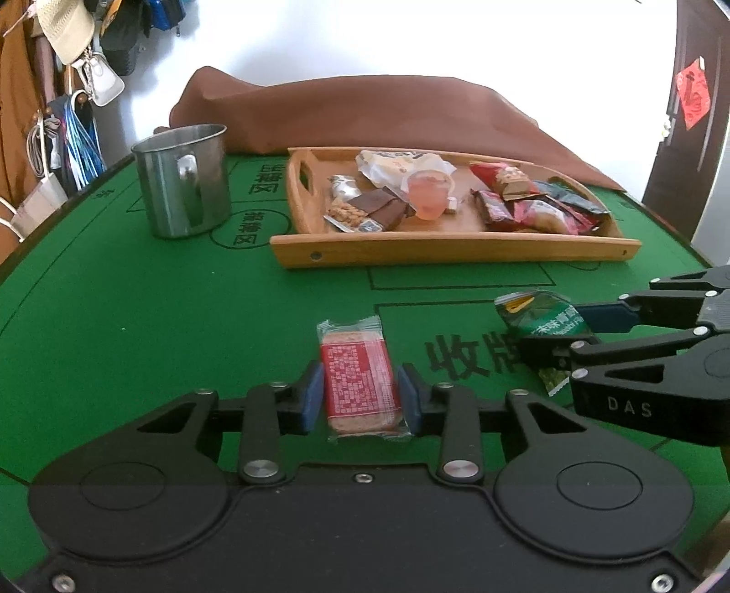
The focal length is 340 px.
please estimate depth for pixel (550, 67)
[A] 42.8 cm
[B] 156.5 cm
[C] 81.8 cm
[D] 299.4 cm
C
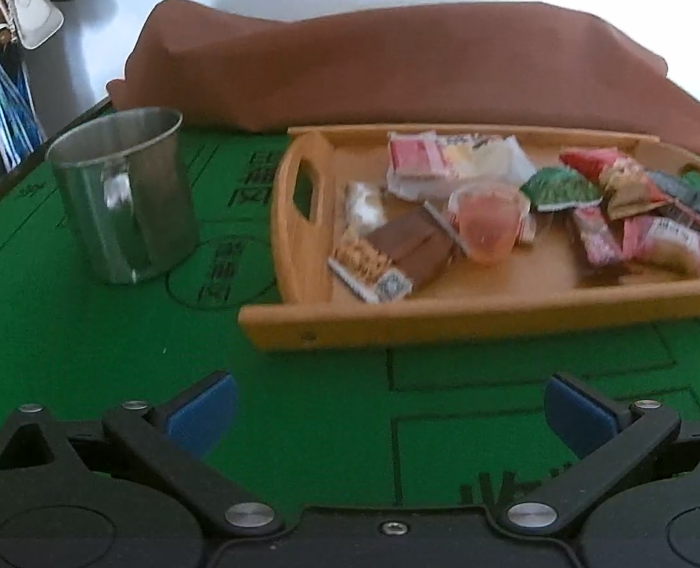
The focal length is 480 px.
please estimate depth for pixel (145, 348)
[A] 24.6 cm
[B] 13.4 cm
A
